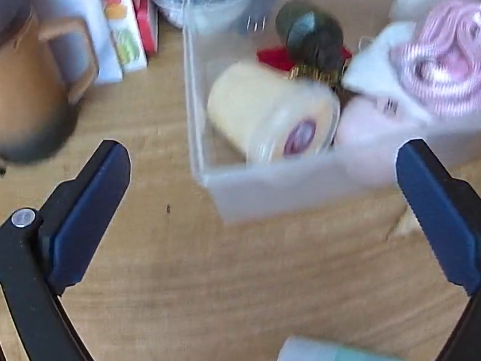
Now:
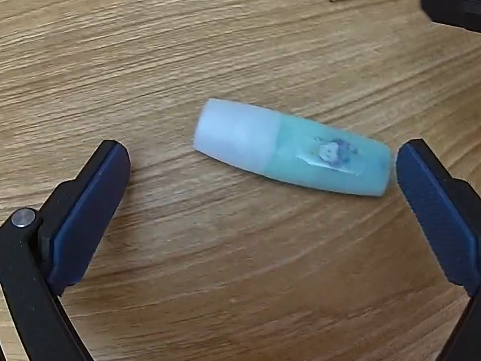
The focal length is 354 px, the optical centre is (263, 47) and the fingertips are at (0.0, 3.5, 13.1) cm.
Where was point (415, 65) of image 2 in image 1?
[445, 292]
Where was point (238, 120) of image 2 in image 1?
[308, 354]
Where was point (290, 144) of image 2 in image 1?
out of view
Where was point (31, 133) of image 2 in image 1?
[149, 342]
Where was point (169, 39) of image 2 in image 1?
[256, 280]
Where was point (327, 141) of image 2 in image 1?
out of view
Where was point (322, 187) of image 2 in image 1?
out of view
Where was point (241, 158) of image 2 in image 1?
out of view
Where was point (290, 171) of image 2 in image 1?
out of view
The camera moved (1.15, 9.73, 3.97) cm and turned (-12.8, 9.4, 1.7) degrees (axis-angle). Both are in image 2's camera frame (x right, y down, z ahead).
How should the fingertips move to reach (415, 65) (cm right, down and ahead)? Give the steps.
Match in image 1: (445, 292)
Lens distortion: too large to triangulate
Depth ≈ 16.1 cm
Right of the camera ≈ 7.4 cm
Down from the camera ≈ 0.9 cm
Offset = (right, down, depth) - fingertips = (7.4, 0.9, 16.1) - (0.0, 3.5, 13.1) = (7.4, -2.6, 3.0) cm
Would closing now pinch that exact spot? no
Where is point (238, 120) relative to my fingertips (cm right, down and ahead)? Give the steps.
Match in image 1: (308, 354)
Lens distortion: too large to triangulate
Depth ≈ 12.1 cm
Right of the camera = (x - centre x) × depth / focal length = (238 - 263) × 12.1 / 354 = -0.9 cm
Down from the camera = (y - centre y) × depth / focal length = (120 - 47) × 12.1 / 354 = 2.5 cm
Offset = (right, down, depth) - fingertips = (-0.9, 2.5, 12.1) - (0.0, 3.5, 13.1) = (-0.9, -1.0, -1.0) cm
Would closing now pinch that exact spot? maybe
